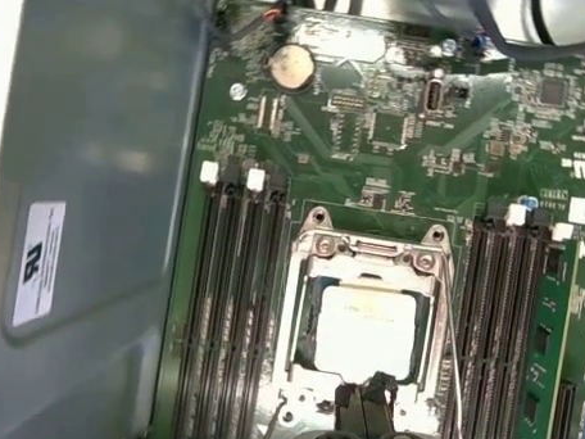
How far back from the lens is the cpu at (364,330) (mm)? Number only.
231

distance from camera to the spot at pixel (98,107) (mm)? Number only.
152

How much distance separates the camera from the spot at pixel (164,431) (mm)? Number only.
246

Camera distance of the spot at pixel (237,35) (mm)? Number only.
225

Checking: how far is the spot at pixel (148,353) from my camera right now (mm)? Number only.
242

